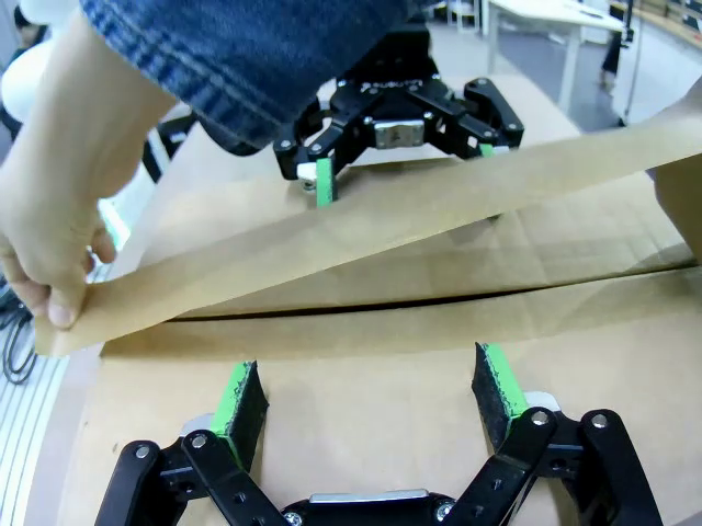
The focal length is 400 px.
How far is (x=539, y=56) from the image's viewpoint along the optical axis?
9.417 ft

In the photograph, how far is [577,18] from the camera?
3.812ft

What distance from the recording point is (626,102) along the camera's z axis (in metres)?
1.95

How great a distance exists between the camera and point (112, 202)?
1.881 ft

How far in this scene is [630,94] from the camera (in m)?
1.88

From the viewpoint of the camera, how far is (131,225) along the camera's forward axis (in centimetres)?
61.2

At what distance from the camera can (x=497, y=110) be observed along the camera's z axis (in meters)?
0.22

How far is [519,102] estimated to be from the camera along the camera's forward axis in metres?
0.56
